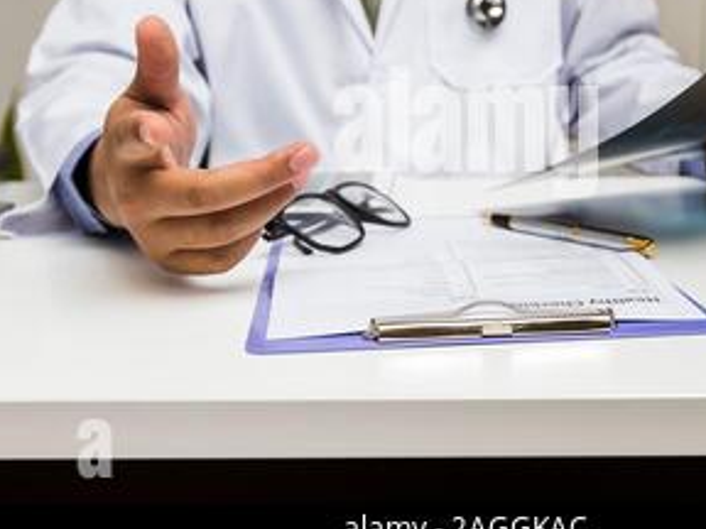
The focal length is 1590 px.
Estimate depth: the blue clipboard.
Along the camera's viewing axis, the blue clipboard is 73.1 cm out.

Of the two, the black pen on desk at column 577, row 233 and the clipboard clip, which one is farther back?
Of the black pen on desk at column 577, row 233 and the clipboard clip, the camera is farther from the black pen on desk.

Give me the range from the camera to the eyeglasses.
The eyeglasses is at a depth of 99.9 cm.

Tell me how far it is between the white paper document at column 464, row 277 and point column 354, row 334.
A string stretched from the white paper document at column 464, row 277 to point column 354, row 334 would measure 10.8 cm.

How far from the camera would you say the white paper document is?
The depth of the white paper document is 83.5 cm.

